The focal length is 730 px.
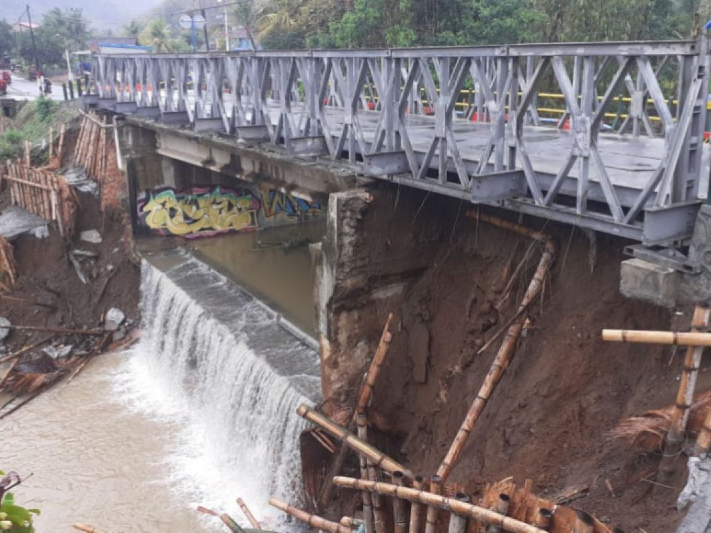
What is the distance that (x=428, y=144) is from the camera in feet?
38.7

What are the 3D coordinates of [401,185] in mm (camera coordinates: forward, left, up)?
(11343, -720, 1268)

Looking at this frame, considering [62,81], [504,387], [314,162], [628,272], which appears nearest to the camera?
[628,272]

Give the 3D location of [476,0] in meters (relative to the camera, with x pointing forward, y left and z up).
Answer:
(25.71, -4.29, 9.46)

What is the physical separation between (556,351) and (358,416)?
3628 millimetres

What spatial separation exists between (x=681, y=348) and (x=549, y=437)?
6.07 feet

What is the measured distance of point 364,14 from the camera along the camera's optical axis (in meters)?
26.7

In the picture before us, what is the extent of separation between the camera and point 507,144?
8.52 metres

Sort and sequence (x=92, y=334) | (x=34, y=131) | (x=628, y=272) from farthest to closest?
(x=34, y=131), (x=92, y=334), (x=628, y=272)

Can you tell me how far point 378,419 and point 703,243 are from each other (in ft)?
20.7

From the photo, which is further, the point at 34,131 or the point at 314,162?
the point at 34,131

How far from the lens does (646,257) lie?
722cm

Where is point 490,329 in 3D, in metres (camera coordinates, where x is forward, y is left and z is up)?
(10.58, -1.98, -0.92)

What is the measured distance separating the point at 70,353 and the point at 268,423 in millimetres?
8854

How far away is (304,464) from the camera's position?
39.5 feet

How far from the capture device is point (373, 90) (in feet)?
80.4

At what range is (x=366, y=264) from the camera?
11577mm

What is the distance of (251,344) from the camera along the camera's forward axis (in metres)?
15.6

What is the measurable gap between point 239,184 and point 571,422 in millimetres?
17196

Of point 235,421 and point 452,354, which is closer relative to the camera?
point 452,354

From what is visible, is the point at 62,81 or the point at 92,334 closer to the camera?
the point at 92,334

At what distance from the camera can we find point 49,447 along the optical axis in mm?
15770

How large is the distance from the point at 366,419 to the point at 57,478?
7.14m
